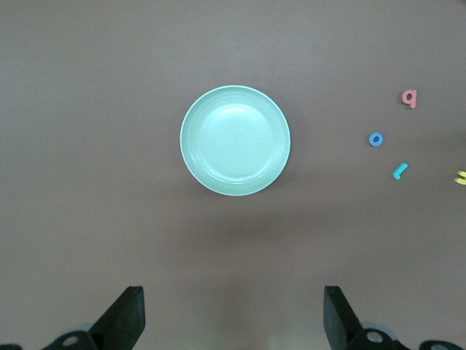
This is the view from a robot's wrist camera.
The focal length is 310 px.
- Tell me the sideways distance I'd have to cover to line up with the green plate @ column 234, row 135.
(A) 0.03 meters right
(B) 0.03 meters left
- (B) 0.03 meters left
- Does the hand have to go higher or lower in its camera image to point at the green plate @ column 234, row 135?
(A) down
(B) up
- (B) up
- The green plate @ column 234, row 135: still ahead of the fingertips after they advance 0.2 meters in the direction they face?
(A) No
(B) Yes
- (B) Yes
